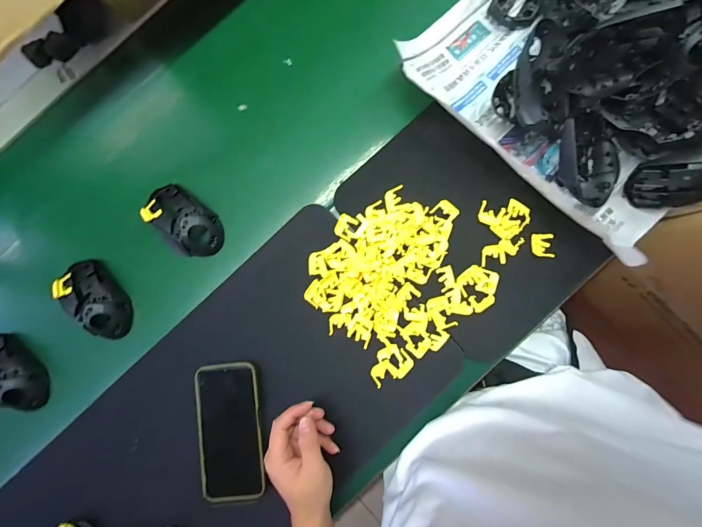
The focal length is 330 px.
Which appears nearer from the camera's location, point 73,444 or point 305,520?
point 305,520

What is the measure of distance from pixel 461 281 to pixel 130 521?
1.705 feet

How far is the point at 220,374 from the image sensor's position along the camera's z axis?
424 millimetres

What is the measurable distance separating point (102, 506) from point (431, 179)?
0.607 m

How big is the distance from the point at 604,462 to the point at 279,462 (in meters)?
0.299

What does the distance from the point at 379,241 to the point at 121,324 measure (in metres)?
0.362

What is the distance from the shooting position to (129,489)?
1.410 ft

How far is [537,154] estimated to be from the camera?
0.428 metres

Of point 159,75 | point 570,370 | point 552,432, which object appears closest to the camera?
point 552,432

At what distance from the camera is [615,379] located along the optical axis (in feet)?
1.258

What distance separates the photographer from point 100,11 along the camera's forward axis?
0.461 m

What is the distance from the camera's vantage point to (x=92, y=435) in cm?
42.9

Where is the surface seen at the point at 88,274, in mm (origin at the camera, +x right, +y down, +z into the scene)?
(-346, 14, 436)

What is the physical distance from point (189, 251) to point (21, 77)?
370 mm

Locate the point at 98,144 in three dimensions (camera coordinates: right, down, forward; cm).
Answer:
(-37.4, -17.7, 49.0)

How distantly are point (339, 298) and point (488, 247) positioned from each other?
0.665 ft

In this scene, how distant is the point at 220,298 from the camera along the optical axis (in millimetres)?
441

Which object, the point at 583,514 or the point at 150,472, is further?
the point at 150,472

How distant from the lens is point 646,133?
38.7 centimetres

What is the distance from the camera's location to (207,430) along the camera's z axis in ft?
1.383

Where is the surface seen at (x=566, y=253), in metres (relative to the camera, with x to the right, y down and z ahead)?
(0.275, -0.013, 0.422)

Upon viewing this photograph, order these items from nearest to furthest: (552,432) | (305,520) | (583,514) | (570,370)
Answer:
1. (583,514)
2. (552,432)
3. (305,520)
4. (570,370)

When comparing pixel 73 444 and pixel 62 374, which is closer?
pixel 73 444
